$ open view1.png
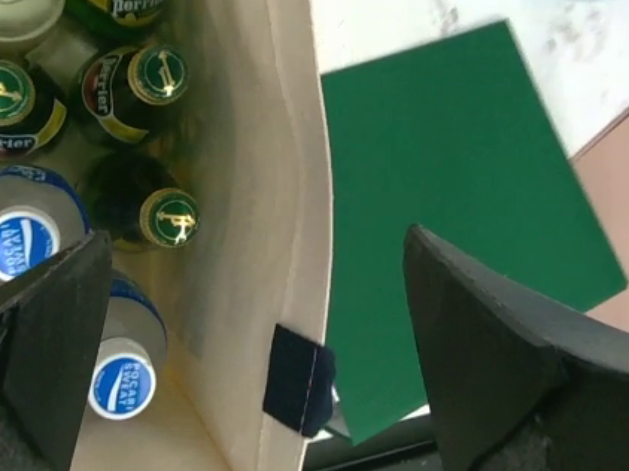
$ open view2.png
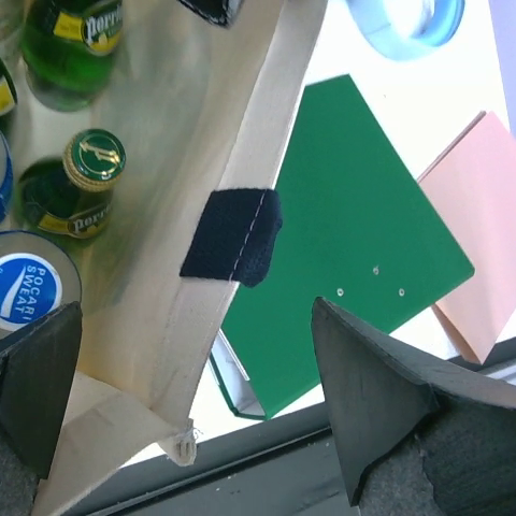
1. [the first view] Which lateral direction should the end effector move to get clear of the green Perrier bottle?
Right.
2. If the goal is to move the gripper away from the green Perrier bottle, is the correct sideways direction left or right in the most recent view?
Right.
